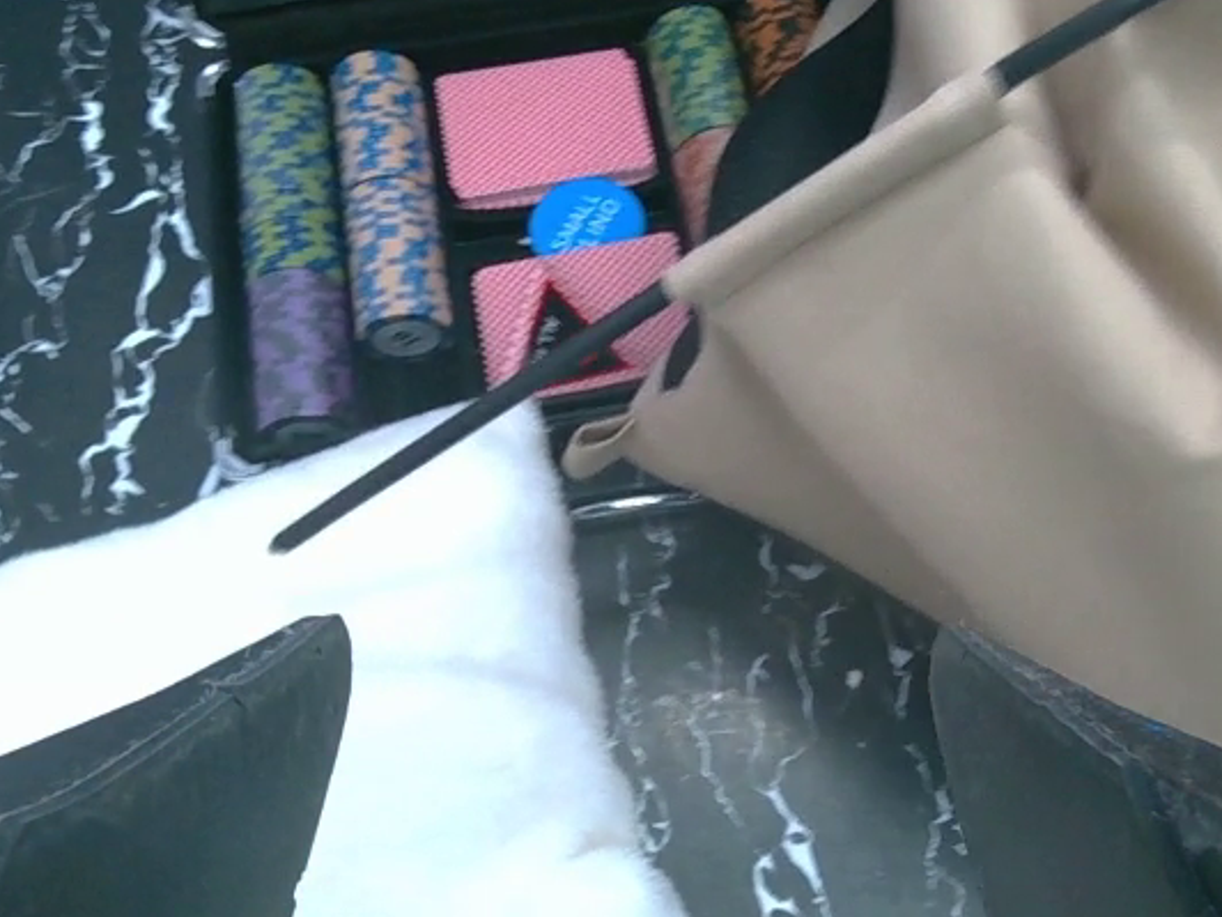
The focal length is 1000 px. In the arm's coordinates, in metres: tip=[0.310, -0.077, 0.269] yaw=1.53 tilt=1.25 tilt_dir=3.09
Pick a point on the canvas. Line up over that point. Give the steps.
Canvas: at (1213, 380)
Spot straight below the gripper: (636, 791)
Offset right in the picture ≈ 0.124 m
Offset up in the picture ≈ 0.069 m
Picture right, in the arm's axes = (cos(yaw), sin(yaw)) = (cos(1.53), sin(1.53)) = (0.041, 0.999)
Picture up, in the arm's axes = (-sin(yaw), cos(yaw)) = (-0.999, 0.041)
Move = offset right * picture right + offset up * picture up = 0.124 * (0.041, 0.999) + 0.069 * (-0.999, 0.041) = (-0.064, 0.127) m
Goal = tip + move = (0.310, -0.077) + (-0.064, 0.127) = (0.246, 0.050) m
Distance to move = sqrt((-0.064)^2 + 0.127^2) = 0.142 m
Lined up before the move (within 0.02 m)? 0.142 >= 0.02, so no
